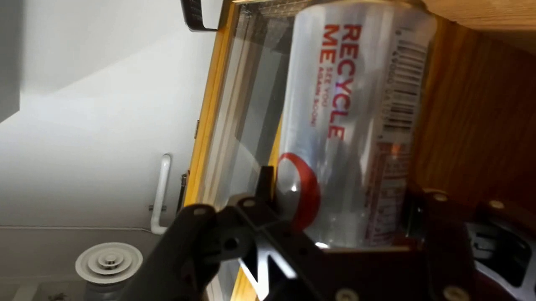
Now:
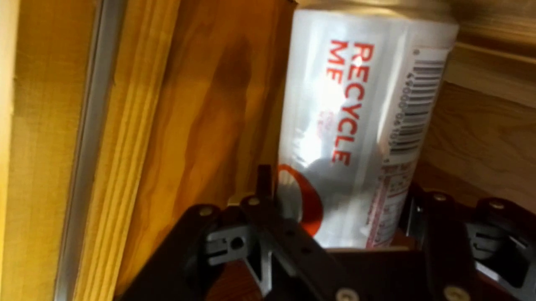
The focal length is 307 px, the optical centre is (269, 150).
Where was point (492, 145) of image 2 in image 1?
out of view
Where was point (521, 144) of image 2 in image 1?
out of view
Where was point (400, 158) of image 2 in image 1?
moved
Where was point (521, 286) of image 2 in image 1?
on the gripper
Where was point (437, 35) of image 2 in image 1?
moved
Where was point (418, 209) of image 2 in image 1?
on the gripper
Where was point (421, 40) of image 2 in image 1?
moved
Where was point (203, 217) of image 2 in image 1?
on the gripper
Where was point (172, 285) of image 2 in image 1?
on the gripper
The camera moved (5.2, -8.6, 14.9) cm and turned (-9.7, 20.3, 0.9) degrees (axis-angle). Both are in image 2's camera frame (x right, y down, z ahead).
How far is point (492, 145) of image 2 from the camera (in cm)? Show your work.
Same point in image 1: out of view, so can't triangulate
Depth: about 43.1 cm
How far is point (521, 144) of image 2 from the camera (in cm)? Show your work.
Same point in image 1: out of view, so can't triangulate
Depth: about 40.8 cm
